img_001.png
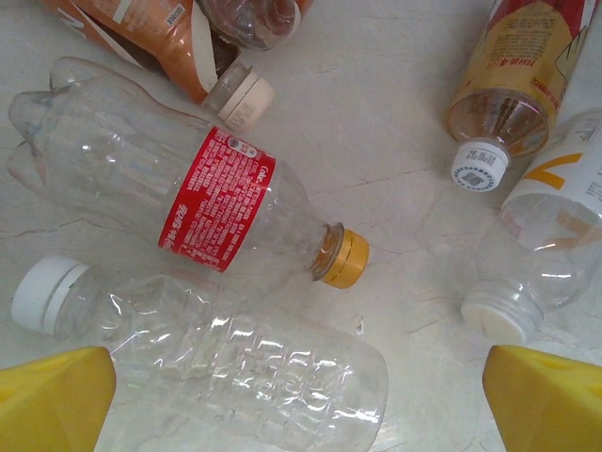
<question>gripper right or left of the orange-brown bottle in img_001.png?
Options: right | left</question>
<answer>left</answer>
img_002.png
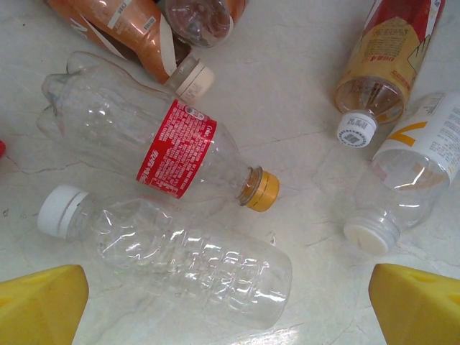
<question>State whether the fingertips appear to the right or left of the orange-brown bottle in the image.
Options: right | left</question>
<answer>right</answer>
